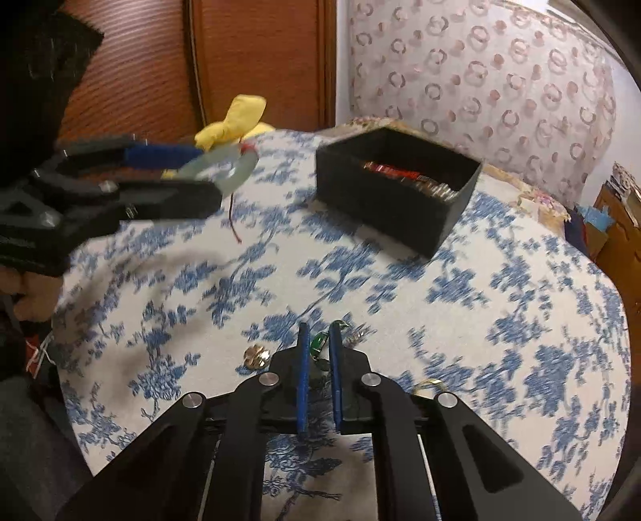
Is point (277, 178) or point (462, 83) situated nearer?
point (277, 178)

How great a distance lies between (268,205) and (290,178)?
0.201 feet

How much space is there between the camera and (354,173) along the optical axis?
188 millimetres

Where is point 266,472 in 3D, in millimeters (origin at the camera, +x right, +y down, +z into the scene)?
(-27, 105, 94)

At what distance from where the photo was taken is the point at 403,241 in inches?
7.72

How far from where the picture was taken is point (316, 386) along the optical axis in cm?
12.7

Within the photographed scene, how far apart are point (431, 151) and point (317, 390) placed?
0.263 meters

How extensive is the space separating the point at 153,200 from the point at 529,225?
0.355 m

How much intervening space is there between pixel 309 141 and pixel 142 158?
0.299 metres

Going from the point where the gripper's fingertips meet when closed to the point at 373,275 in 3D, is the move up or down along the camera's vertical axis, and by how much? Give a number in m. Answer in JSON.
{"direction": "up", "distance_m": 0.033}

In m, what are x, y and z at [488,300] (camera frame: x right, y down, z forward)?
(0.131, 0.023, 0.158)

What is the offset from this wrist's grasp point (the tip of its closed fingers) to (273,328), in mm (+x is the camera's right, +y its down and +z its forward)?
(-30, 0, 23)

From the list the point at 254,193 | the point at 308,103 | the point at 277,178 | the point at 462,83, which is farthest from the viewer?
the point at 462,83

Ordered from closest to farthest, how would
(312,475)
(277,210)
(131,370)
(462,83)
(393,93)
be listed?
1. (312,475)
2. (131,370)
3. (277,210)
4. (462,83)
5. (393,93)

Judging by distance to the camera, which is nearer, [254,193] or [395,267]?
[395,267]

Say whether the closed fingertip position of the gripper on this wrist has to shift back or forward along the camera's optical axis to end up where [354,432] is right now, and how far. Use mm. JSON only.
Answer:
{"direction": "back", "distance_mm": 62}

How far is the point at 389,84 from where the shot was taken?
5.197 ft

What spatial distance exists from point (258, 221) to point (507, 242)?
0.255 m

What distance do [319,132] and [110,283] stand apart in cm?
117.3

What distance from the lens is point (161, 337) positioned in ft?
0.478

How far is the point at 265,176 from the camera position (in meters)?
0.287

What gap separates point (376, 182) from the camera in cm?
17.8

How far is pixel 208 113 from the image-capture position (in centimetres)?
70.2

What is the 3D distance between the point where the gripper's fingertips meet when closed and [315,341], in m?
0.018

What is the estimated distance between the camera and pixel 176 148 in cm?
13.0

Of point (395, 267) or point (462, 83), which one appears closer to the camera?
point (395, 267)

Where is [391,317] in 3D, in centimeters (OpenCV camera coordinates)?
(4.7, 3.1, 15.5)
